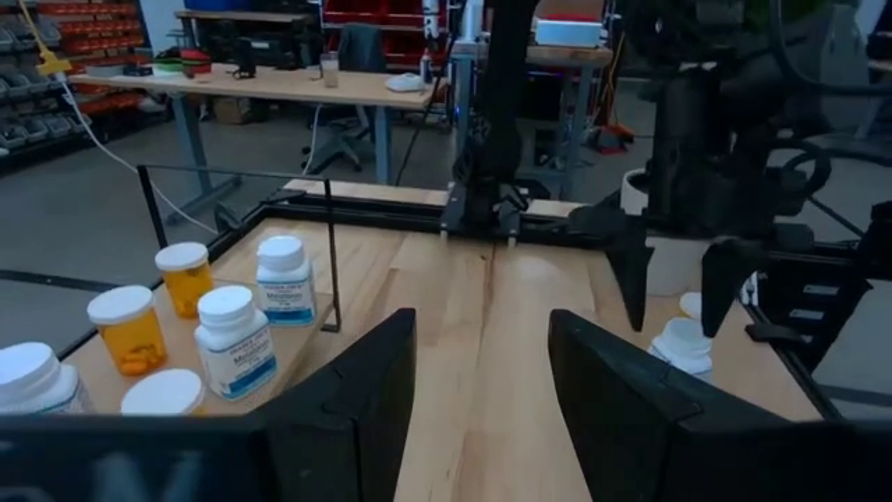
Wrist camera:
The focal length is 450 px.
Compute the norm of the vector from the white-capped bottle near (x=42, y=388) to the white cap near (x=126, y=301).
My estimate is 96mm.
